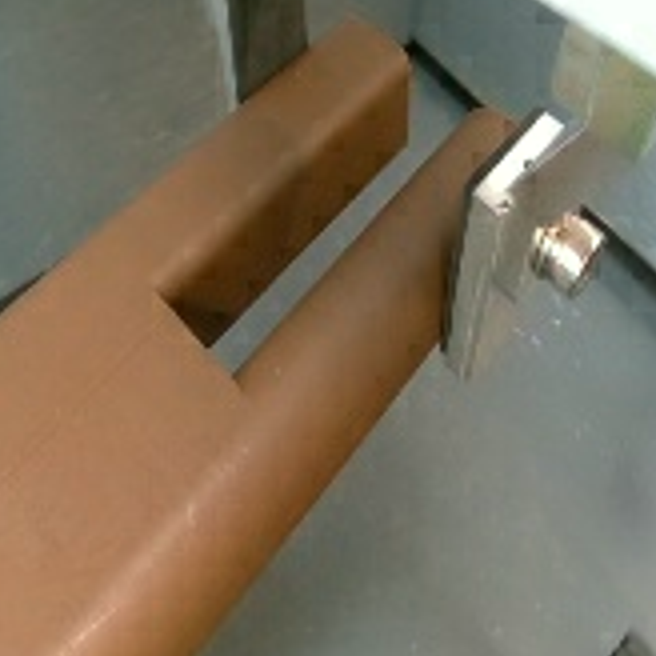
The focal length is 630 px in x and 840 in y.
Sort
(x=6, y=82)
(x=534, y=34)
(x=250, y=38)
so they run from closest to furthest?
(x=250, y=38)
(x=6, y=82)
(x=534, y=34)

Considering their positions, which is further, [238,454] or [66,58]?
[66,58]

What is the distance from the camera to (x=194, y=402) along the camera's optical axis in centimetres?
11.1

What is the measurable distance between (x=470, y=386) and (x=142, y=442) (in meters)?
0.16

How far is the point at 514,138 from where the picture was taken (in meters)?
0.11

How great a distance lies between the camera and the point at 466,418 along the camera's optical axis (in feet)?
0.77

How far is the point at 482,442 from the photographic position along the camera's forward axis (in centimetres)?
23.0

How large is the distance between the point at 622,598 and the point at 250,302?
0.15 metres

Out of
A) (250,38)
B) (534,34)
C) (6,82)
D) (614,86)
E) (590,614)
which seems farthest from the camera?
(534,34)

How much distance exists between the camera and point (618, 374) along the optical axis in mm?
247

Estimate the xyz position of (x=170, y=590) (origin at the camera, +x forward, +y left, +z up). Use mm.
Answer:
(99, 25, -31)

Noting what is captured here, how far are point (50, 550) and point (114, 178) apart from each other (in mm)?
178

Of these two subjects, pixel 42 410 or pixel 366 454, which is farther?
pixel 366 454

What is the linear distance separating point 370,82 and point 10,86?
6.01 inches

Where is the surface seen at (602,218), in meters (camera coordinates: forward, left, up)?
(0.271, -0.120, 0.036)

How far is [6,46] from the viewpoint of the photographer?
23.1 cm

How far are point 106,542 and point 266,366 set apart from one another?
0.04m

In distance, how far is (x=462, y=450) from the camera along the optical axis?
8.97 inches

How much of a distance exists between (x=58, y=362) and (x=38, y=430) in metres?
0.01

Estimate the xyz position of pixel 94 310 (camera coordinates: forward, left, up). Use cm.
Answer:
(12.1, 4.5, 0.3)

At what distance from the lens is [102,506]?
0.332 ft

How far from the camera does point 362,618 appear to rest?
0.20 metres

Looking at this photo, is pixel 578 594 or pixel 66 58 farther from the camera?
pixel 66 58
